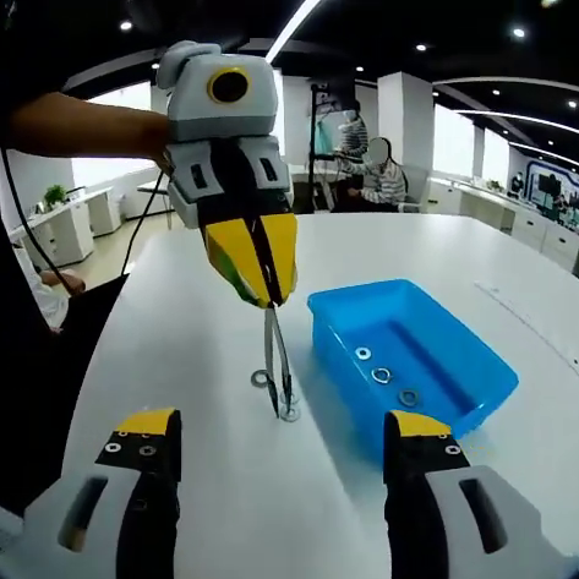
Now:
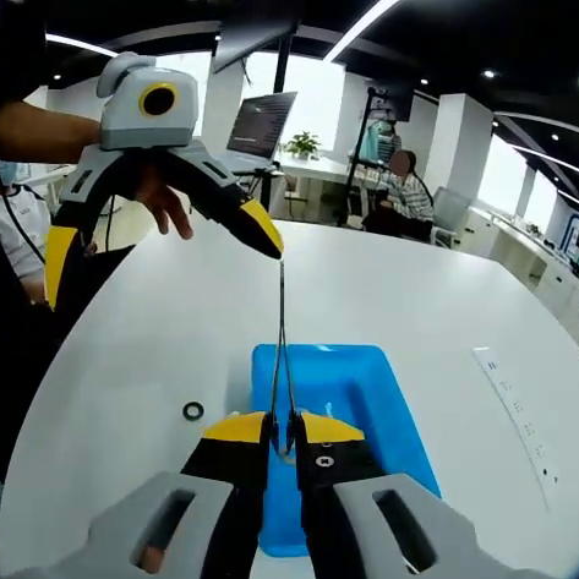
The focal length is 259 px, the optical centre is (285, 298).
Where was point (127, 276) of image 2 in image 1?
[140, 286]
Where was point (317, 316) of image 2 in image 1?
[335, 280]
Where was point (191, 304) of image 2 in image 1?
[216, 293]
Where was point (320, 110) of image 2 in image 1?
hidden
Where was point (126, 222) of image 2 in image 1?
[103, 261]
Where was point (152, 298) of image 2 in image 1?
[174, 297]
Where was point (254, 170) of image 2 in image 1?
hidden
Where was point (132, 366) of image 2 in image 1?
[180, 357]
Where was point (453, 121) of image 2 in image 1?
[395, 101]
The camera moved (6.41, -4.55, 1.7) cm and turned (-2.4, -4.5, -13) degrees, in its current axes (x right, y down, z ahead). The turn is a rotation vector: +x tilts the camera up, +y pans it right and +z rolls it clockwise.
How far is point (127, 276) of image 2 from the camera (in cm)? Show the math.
Match in image 1: (140, 286)
Lens distortion: too large to triangulate
Estimated depth: about 35.9 cm
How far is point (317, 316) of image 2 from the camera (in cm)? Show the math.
Match in image 1: (335, 280)
Lens distortion: small
Corrected for the turn = (335, 280) rotated by (2.4, 4.5, 13) degrees = (361, 283)
Shift in x = 361 - 317 = 44 px
Pixels from centre = 361 - 285 = 76 px
Depth = (focal length * move right - pixels from centre * move ahead) / shift = (259 * 6.41 - 76 * 1.7) / 44 = (1660.19 - 129.2) / 44 = 1530.99 / 44 = 34.8 cm
